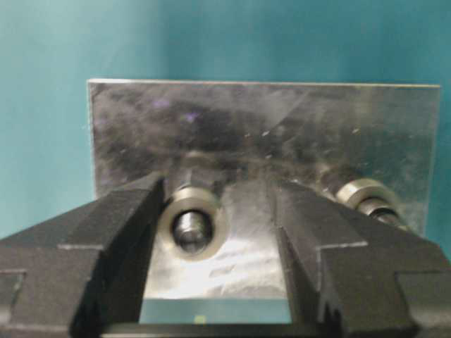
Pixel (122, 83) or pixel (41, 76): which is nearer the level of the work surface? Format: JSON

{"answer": "pixel (41, 76)"}

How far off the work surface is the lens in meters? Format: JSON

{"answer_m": 0.220}

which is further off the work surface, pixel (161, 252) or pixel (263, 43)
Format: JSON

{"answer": "pixel (161, 252)"}

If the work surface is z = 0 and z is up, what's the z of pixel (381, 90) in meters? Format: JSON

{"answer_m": 0.025}

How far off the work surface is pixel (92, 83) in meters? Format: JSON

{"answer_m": 0.025}

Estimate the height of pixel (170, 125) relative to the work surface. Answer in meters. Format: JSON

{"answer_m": 0.025}

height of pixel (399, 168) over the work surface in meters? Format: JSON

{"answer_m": 0.025}

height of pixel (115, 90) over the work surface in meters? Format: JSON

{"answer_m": 0.025}

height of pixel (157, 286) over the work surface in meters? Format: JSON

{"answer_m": 0.026}

